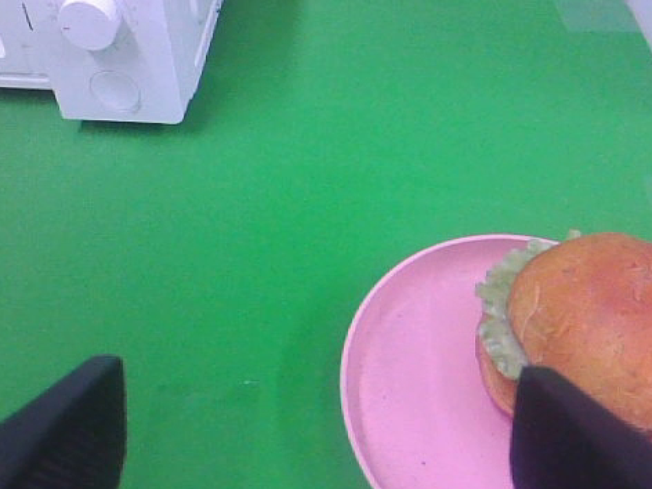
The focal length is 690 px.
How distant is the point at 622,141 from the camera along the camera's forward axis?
53.0cm

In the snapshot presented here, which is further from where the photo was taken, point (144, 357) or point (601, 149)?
point (601, 149)

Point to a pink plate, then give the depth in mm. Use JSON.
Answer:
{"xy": [416, 406], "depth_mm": 383}

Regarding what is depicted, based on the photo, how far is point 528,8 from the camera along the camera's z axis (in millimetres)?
645

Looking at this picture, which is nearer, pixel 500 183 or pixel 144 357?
pixel 144 357

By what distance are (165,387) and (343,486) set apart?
0.11 m

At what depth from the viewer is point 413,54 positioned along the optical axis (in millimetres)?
596

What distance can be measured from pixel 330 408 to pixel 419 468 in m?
0.06

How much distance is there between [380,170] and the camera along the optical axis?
1.656 ft

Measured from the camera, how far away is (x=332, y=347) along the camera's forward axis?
40.9 cm

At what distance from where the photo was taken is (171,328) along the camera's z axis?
416mm

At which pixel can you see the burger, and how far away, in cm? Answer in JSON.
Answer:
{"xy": [616, 323], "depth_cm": 31.3}

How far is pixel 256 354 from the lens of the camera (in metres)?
0.41

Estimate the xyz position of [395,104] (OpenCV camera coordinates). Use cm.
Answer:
(5.6, -11.3, 55.3)

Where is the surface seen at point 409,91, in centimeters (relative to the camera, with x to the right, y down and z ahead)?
(6.8, -12.5, 56.3)

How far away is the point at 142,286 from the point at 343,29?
1.031ft

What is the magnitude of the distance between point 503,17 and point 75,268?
1.436ft

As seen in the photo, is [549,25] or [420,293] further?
[549,25]

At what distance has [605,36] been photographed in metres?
0.62
